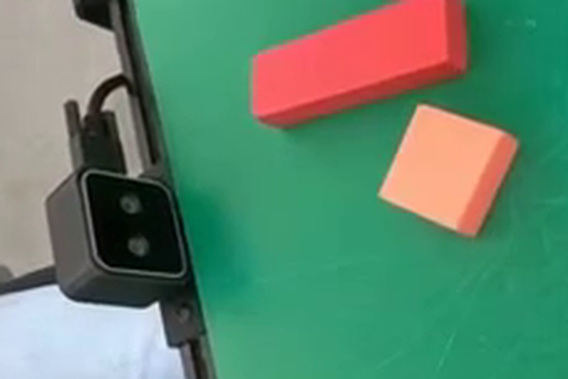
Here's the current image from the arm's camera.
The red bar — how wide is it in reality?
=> 2.9 cm
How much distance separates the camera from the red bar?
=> 25.8 cm
